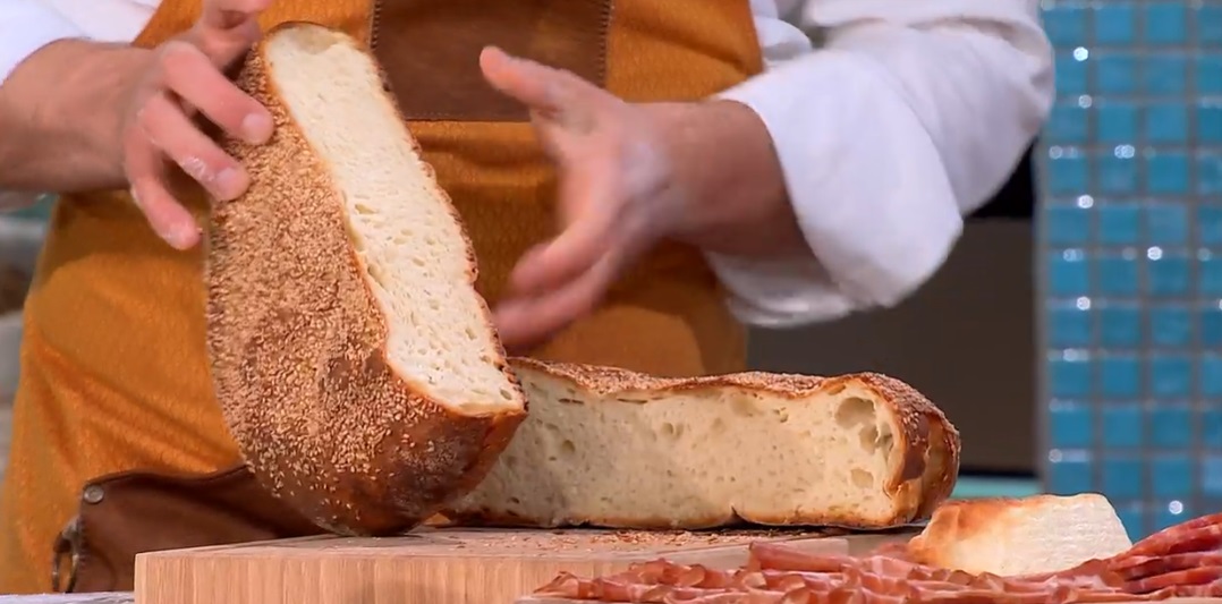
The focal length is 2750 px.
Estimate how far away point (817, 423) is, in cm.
167.1
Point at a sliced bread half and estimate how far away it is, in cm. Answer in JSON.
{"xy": [349, 303], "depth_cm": 152.9}
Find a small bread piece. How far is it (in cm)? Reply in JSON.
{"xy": [715, 451], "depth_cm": 168.9}
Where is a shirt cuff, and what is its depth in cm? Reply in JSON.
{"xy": [845, 192], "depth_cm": 181.1}
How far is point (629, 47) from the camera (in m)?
1.80
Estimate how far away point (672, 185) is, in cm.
170.1
